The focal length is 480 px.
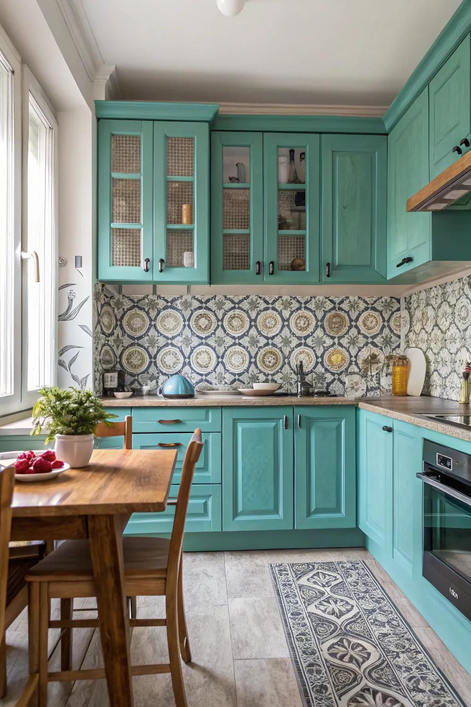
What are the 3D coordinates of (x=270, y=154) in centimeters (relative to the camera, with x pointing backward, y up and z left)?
(-307, 128, -22)

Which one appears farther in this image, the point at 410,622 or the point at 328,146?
the point at 328,146

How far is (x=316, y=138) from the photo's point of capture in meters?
3.08

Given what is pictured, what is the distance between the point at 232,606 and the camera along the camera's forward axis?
2219mm

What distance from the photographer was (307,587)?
241 cm

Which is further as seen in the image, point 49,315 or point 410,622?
point 49,315

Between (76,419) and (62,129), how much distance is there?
1.99m

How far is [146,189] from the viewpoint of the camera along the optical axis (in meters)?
2.96

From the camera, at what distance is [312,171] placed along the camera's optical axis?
10.1 feet

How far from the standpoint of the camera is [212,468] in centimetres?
284

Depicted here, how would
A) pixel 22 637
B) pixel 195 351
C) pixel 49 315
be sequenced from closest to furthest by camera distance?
pixel 22 637, pixel 49 315, pixel 195 351

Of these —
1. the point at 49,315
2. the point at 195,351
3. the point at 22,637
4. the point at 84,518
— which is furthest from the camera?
the point at 195,351

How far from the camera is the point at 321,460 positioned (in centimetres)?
288

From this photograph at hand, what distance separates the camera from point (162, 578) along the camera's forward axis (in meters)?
1.50

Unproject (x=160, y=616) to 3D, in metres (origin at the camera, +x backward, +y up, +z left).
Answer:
(-2.13, -1.17, 0.33)

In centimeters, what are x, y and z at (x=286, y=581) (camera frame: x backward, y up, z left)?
(-248, -118, -26)

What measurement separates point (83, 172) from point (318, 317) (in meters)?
1.81

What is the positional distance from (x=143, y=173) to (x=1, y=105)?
96 centimetres

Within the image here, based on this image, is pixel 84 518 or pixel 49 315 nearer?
pixel 84 518

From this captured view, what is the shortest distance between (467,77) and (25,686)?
2.89 m

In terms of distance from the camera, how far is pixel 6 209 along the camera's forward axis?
2184 mm

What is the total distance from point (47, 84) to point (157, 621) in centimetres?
261

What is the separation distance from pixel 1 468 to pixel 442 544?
168 cm
